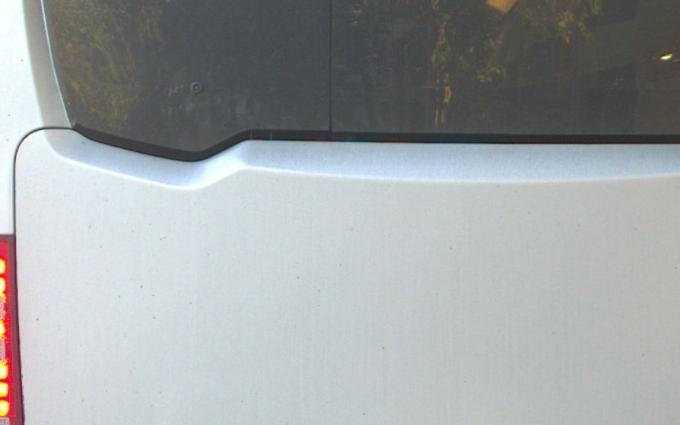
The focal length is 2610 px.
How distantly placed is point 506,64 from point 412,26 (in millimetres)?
239

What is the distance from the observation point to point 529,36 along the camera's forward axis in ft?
19.9

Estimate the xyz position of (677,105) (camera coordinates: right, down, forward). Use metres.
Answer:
(0.79, -0.25, 6.09)

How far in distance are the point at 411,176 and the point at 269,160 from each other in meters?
0.40

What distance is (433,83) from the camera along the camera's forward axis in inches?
239

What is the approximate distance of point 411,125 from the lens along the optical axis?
6.08 meters

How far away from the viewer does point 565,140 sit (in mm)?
6077

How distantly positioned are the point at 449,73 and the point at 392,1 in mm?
224

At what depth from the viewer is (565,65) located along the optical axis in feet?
19.9

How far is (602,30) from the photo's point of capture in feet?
19.9

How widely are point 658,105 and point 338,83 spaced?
749 millimetres

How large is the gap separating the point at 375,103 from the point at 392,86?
58mm

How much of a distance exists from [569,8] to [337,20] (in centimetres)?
54

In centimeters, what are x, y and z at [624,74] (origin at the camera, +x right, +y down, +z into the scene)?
(66, -32, 605)

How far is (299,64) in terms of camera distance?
6076 mm

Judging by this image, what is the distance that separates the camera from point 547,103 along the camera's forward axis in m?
6.09

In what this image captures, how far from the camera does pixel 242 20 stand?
20.0 ft

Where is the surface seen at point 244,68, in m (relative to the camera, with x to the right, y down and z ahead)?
(-0.22, -0.33, 6.06)
